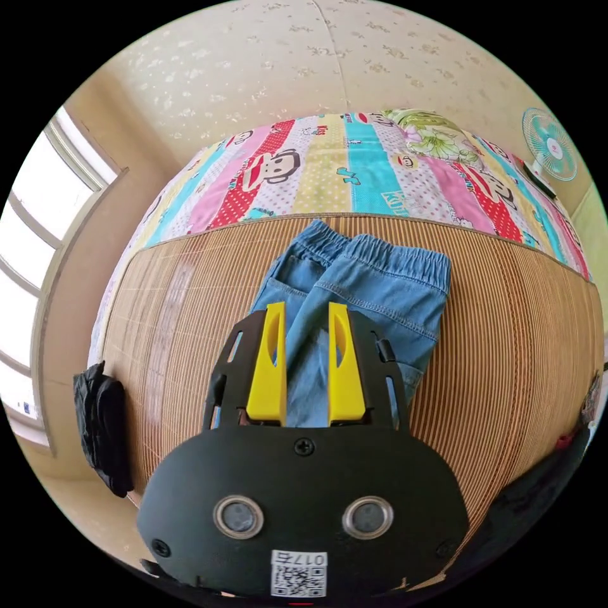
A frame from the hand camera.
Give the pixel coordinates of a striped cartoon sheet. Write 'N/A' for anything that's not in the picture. (x=329, y=171)
